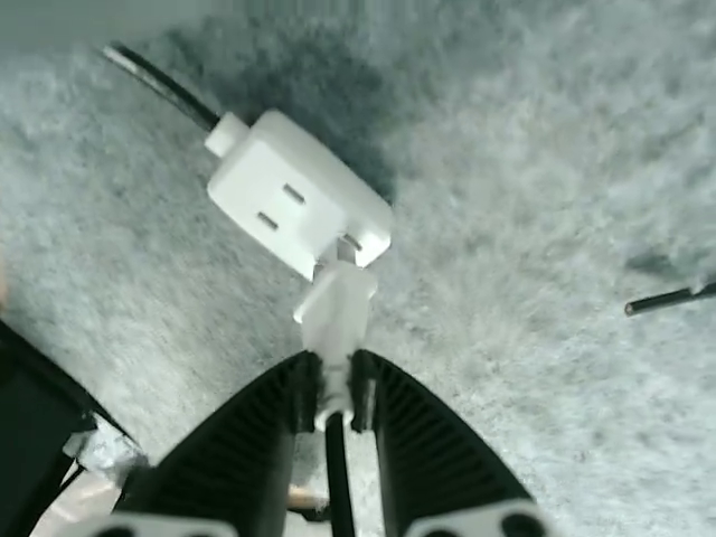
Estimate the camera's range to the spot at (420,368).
The distance between the lens and the spot at (420,368) is 20 cm.
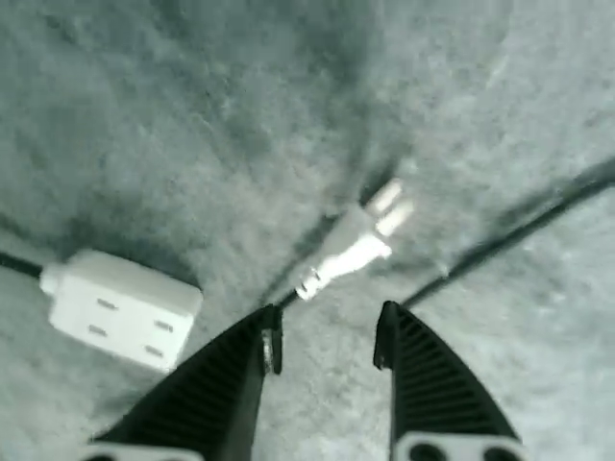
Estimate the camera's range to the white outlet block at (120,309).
The distance between the lens and the white outlet block at (120,309) is 16 cm.
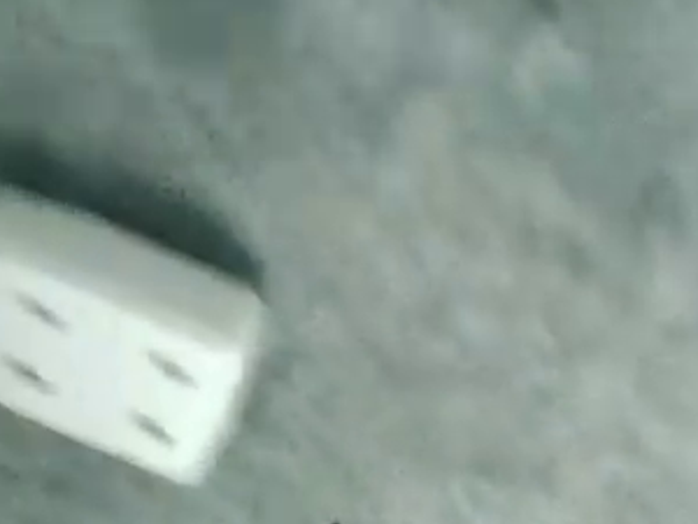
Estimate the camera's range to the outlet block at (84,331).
The distance between the lens and the outlet block at (84,331) is 17 cm.
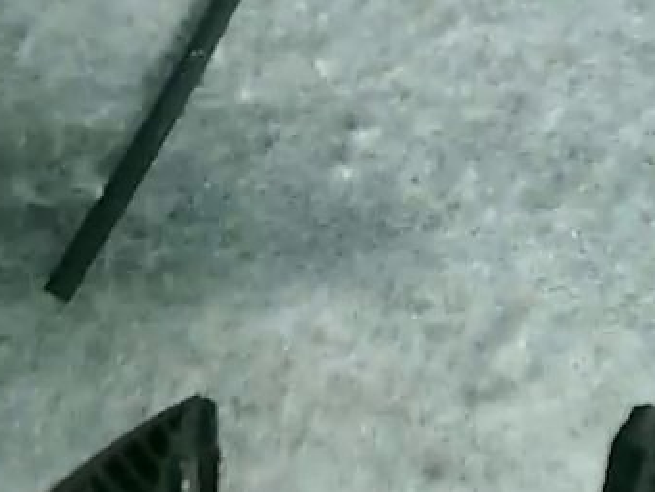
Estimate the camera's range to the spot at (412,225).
The distance between the lens and the spot at (412,225) is 17 cm.
